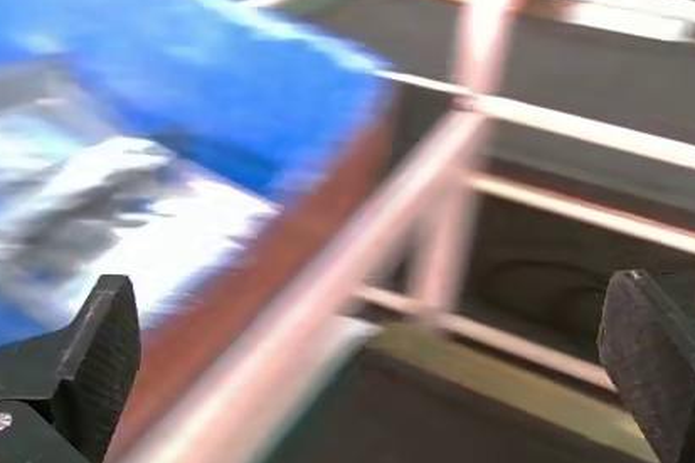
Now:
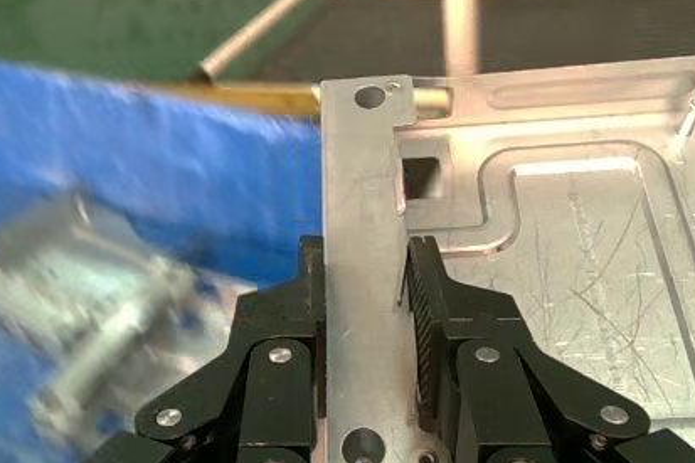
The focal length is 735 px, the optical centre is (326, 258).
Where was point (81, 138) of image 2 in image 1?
[78, 11]
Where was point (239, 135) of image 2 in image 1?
[239, 33]
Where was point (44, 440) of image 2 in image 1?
out of view
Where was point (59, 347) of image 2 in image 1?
out of view
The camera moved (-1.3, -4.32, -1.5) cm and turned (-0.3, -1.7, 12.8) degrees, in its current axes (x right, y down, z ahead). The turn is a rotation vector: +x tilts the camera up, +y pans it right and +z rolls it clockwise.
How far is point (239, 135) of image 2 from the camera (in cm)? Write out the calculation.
Match in image 1: (239, 33)
Lens distortion: small
Without the rotation = (239, 33) rotated by (0.3, 1.7, -12.8) degrees = (213, 52)
Disparity in y = 52 − 135 = -83 px
Pixels from centre = 52 − 258 = -206 px
Depth = (focal length × move down − pixels from centre × move ahead) ÷ disparity = (735 × (-4.32) − (-206) × (-1.5)) ÷ (-83) = (-3175.2 − 309) ÷ (-83) = -3484.2 ÷ (-83) = 42.0 cm
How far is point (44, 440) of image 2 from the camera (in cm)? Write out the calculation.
Match in image 1: out of view, so can't triangulate
Depth ≈ 33.4 cm
